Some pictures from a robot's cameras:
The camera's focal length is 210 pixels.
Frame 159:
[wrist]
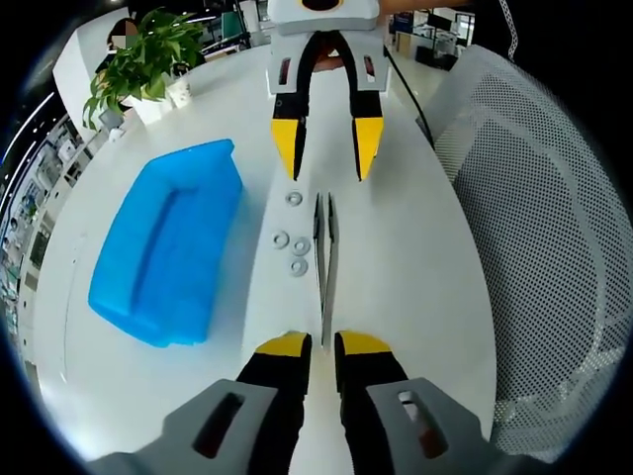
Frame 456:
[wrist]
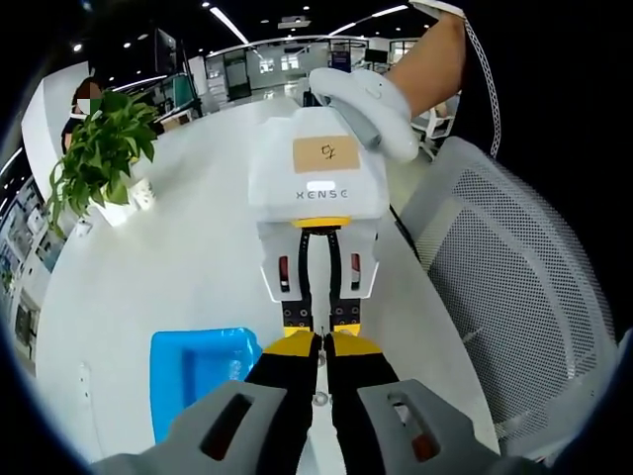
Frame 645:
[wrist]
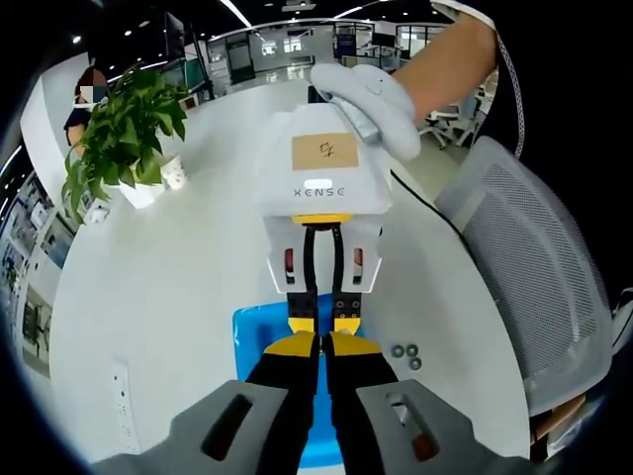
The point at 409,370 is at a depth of 18.4 cm.
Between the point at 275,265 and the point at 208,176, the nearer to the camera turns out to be the point at 275,265.
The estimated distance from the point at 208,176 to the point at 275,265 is 40.4 cm.
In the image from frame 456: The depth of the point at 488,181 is 19.0 cm.
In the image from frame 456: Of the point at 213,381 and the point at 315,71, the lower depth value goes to the point at 315,71.
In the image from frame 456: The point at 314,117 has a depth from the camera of 7.8 cm.
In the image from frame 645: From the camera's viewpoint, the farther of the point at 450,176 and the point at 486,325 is the point at 450,176.
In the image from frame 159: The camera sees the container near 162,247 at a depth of 16.3 cm.
